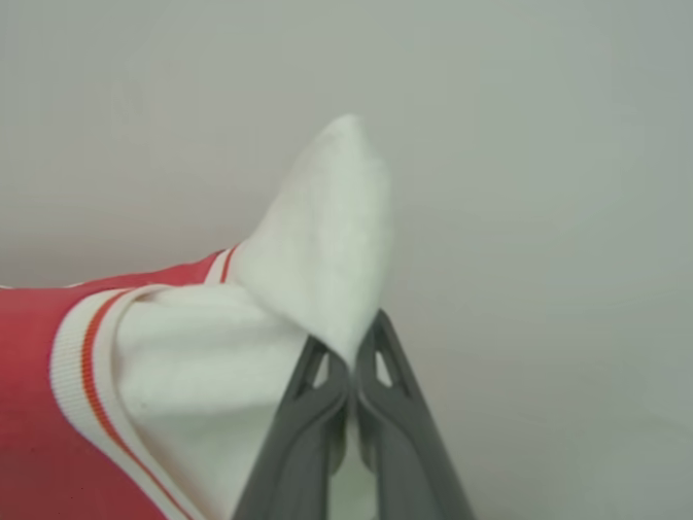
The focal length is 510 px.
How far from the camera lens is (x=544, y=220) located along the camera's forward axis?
26.4 centimetres

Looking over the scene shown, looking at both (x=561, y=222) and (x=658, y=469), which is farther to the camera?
(x=658, y=469)

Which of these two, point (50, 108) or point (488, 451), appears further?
point (488, 451)

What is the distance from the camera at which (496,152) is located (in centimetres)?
25.1

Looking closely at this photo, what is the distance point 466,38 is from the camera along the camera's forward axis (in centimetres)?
22.9

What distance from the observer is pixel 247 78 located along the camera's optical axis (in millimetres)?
250

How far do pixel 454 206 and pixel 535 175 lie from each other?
1.67 inches

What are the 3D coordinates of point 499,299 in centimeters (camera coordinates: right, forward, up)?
(8.9, 28.9, -2.2)

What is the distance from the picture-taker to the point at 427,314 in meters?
0.300

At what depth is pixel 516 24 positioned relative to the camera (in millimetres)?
224

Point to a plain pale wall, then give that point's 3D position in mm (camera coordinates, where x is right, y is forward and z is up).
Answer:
(667, 185), at (159, 247, 37)

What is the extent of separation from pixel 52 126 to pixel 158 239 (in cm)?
8.1

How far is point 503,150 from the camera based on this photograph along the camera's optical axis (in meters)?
0.250

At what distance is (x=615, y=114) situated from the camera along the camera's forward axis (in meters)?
0.235

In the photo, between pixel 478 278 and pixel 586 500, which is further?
pixel 586 500

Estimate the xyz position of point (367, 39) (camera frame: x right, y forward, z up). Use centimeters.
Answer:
(1.0, 23.4, 10.0)

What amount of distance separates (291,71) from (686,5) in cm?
17.3

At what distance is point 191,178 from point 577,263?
0.216 meters
